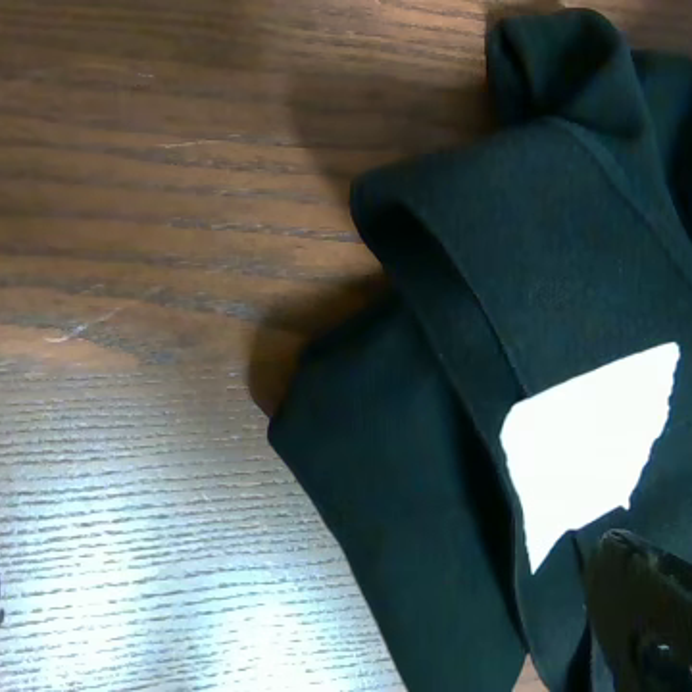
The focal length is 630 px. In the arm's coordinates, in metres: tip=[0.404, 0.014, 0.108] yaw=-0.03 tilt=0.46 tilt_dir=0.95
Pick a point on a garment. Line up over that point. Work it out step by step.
Garment: pixel (648, 222)
Going straight down, the gripper lands at: (196, 421)
Gap right in the image: about 0.110 m
Gap up in the image: about 0.061 m
Image right, in the arm's axes = (cos(yaw), sin(yaw)) = (cos(-0.03), sin(-0.03)) = (1.000, -0.030)
Image up, in the arm's axes = (-sin(yaw), cos(yaw)) = (0.030, 1.000)
Move = gap right * image right + gap up * image up = 0.110 * (1.000, -0.030) + 0.061 * (0.030, 1.000) = (0.112, 0.058) m
Target = tip + move = (0.404, 0.014) + (0.112, 0.058) = (0.516, 0.072) m
Distance to move = sqrt(0.112^2 + 0.058^2) = 0.126 m
Lined up to begin with (within 0.02 m)? 0.126 >= 0.02, so no
